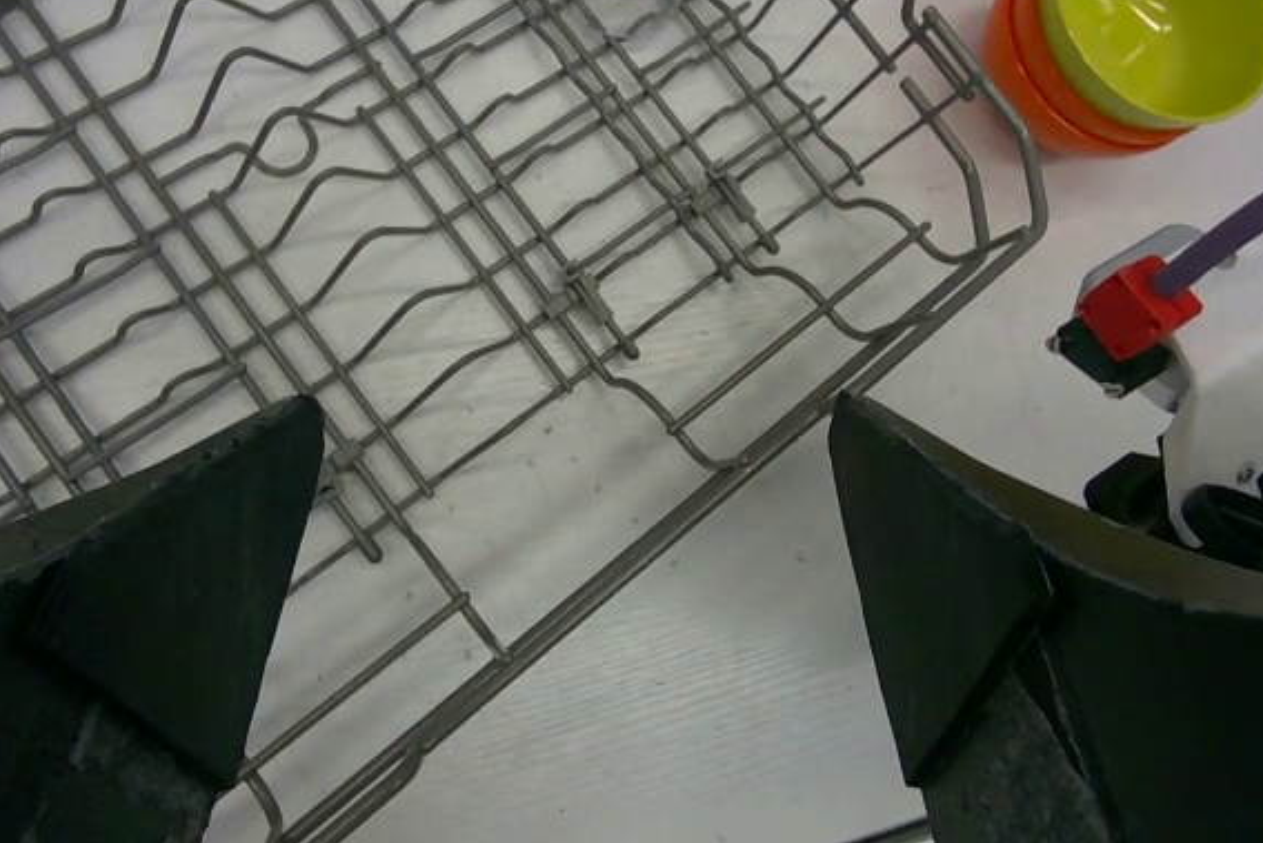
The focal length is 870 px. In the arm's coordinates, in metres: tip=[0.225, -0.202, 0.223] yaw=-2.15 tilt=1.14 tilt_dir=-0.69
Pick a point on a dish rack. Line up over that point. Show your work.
Dish rack: pixel (190, 216)
Where the gripper would land: (471, 527)
Gap right in the picture ≈ -0.118 m
Gap up in the picture ≈ 0.118 m
Picture right, in the arm's axes = (cos(yaw), sin(yaw)) = (cos(-2.15), sin(-2.15)) = (-0.547, -0.837)
Picture up, in the arm's axes = (-sin(yaw), cos(yaw)) = (0.837, -0.547)
Move = gap right × picture right + gap up × picture up = -0.118 × (-0.547, -0.837) + 0.118 × (0.837, -0.547) = (0.163, 0.034) m
Target = tip + move = (0.225, -0.202) + (0.163, 0.034) = (0.388, -0.168) m
Length of the move = √(0.163² + 0.034²) = 0.167 m
Lined up before the move (within 0.02 m)? 0.167 ≥ 0.02, so no
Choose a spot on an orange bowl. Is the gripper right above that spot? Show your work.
Orange bowl: pixel (1035, 54)
Where the gripper would land: (471, 527)
Gap right in the picture ≈ 0.231 m
Gap up in the picture ≈ 0.202 m
Picture right, in the arm's axes = (cos(yaw), sin(yaw)) = (cos(-2.15), sin(-2.15)) = (-0.547, -0.837)
Picture up, in the arm's axes = (-sin(yaw), cos(yaw)) = (0.837, -0.547)
Move = gap right × picture right + gap up × picture up = 0.231 × (-0.547, -0.837) + 0.202 × (0.837, -0.547) = (0.043, -0.304) m
Target = tip + move = (0.225, -0.202) + (0.043, -0.304) = (0.268, -0.506) m
Length of the move = √(0.043² + (-0.304)²) = 0.307 m
Lined up (within 0.02 m)? 0.307 ≥ 0.02, so no
